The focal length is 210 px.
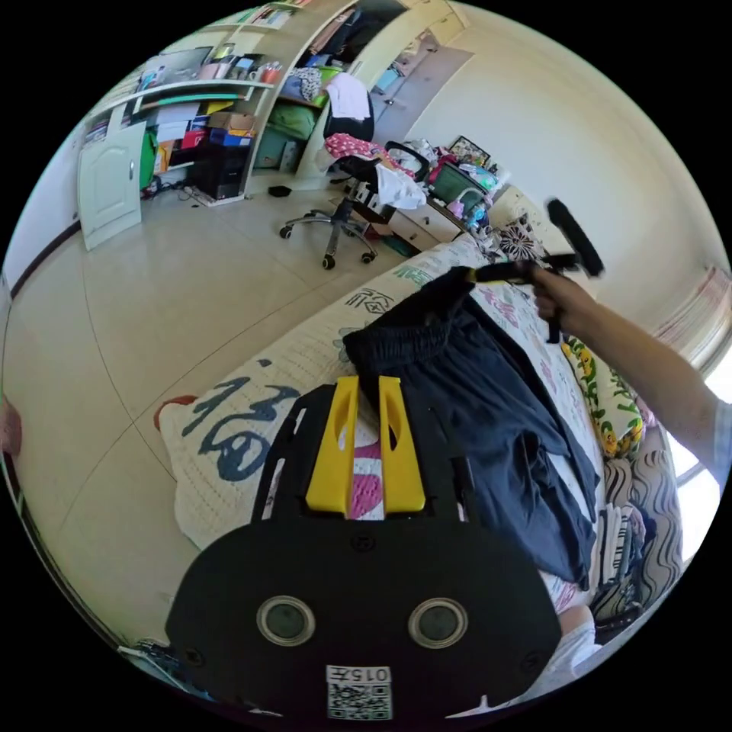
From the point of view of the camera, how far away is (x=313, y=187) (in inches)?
67.35

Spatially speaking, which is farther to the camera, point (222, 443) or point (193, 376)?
point (193, 376)

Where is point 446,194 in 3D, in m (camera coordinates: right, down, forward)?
(0.697, -1.590, 1.432)

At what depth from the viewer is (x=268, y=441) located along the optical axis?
159 millimetres

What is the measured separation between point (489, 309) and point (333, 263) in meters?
0.94

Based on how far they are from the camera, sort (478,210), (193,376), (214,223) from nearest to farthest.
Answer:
(193,376) → (214,223) → (478,210)

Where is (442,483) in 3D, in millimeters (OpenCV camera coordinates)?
(26, 38, 66)

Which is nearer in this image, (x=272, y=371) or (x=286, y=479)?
(x=286, y=479)

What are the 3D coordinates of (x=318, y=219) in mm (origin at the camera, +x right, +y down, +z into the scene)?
(-334, -1030, 1198)

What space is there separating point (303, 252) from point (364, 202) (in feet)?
3.53

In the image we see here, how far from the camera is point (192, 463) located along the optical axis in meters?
0.14

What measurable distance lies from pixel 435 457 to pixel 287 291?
1.10 meters

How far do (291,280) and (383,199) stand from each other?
621 millimetres

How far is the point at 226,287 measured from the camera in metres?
0.84

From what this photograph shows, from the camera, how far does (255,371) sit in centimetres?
20.5

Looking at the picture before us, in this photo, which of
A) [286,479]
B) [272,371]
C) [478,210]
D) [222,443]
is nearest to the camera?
[286,479]

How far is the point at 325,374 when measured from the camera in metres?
0.22

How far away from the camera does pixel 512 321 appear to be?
683mm

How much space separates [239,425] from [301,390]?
67 millimetres

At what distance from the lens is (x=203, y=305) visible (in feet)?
2.44

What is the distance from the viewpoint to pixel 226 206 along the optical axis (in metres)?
1.13

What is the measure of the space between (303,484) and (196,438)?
15.5 cm
